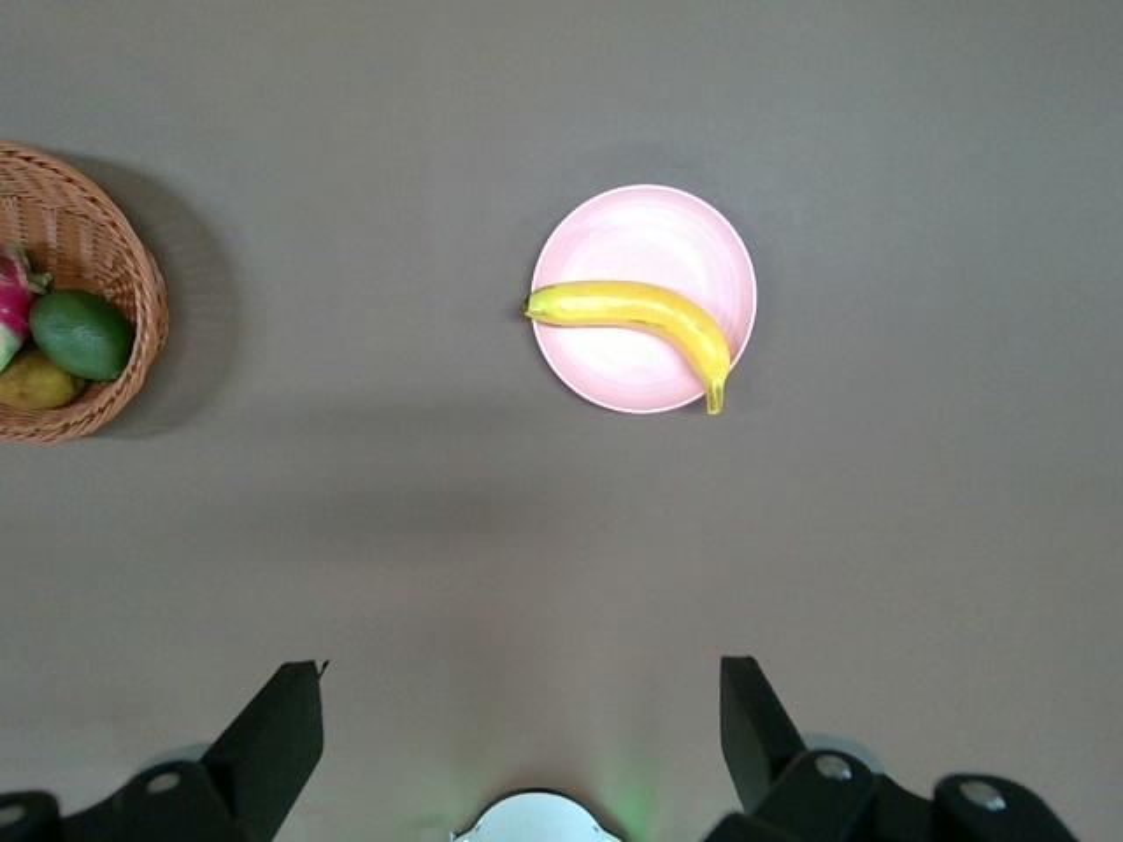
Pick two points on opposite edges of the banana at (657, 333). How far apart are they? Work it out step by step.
Actual size: about 16.3 cm
Edges: (560, 282), (728, 371)
Size in the image = sqrt((728 - 560)^2 + (371 - 282)^2) = 190 px
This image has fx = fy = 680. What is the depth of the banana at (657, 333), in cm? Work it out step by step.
Distance = focal length * actual size / size in the image = 680 * 16.3 / 190 = 58.3 cm
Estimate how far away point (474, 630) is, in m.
0.68
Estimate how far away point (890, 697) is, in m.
0.69
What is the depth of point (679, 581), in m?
0.67
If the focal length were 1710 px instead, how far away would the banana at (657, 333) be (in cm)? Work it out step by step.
Distance = focal length * actual size / size in the image = 1710 * 16.3 / 190 = 146.7 cm
